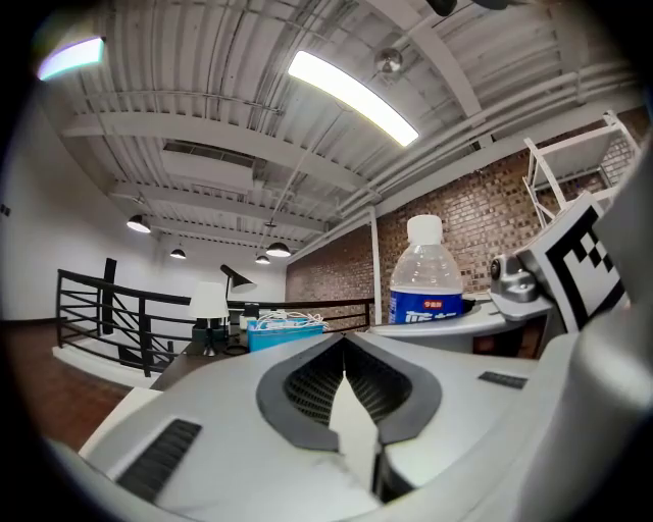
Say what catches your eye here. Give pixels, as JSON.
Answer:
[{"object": "bottle", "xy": [425, 278]}]

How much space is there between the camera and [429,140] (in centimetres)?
141.1

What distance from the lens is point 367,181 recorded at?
2.33m

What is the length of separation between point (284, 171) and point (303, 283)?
3.23 m

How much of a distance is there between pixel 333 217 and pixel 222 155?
255.3 cm

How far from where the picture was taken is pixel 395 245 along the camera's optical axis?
2.15 m

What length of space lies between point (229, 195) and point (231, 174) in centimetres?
106.0

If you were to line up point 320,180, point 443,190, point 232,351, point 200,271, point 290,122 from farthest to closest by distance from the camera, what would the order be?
point 200,271, point 320,180, point 443,190, point 290,122, point 232,351

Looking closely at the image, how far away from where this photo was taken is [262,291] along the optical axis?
15.589ft

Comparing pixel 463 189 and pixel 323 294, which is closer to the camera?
pixel 463 189

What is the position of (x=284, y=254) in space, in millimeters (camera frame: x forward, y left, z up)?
(3027, 1024, 87)

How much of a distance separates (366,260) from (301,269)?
2.76 meters

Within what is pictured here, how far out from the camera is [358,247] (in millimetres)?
2825

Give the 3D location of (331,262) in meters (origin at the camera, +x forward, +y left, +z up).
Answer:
(3.508, 0.083, -0.089)

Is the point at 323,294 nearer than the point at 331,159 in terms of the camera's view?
No

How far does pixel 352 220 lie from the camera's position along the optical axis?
111.76 inches

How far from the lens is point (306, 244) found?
4950 millimetres

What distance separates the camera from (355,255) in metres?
2.87
